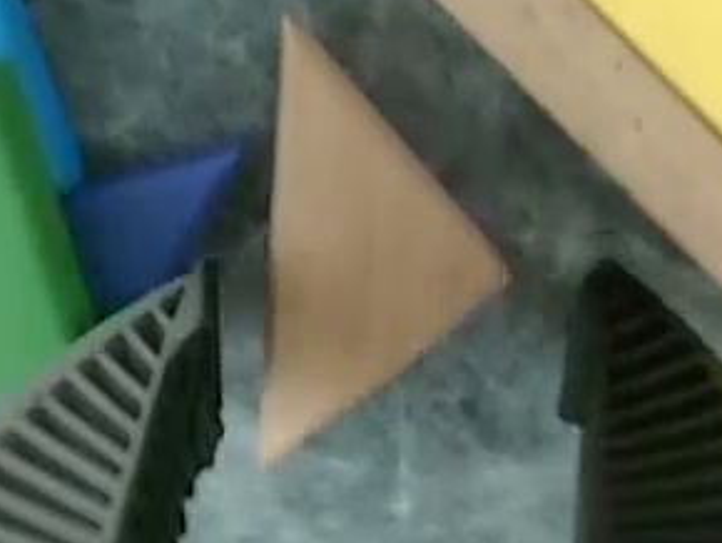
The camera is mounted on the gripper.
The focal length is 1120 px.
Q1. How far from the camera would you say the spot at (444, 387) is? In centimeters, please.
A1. It's roughly 12.6 centimeters from the lens.

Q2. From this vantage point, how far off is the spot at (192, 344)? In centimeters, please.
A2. Roughly 11.0 centimeters.

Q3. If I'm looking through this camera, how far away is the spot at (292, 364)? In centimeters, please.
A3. Its depth is about 11.8 centimeters.

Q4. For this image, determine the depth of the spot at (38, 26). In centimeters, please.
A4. Approximately 11.7 centimeters.

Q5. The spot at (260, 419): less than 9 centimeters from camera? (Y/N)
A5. N

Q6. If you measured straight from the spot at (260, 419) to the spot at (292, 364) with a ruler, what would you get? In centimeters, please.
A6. That's roughly 1.5 centimeters.

